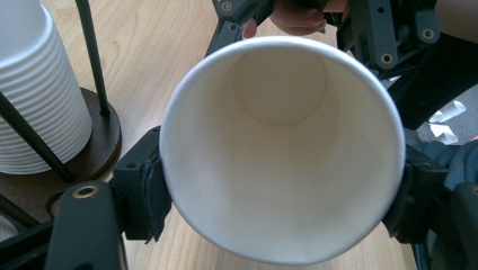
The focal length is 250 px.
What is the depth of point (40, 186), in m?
0.173
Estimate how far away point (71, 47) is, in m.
0.266
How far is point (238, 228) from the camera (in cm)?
8.7
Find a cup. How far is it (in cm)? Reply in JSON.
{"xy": [283, 144], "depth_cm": 13.0}
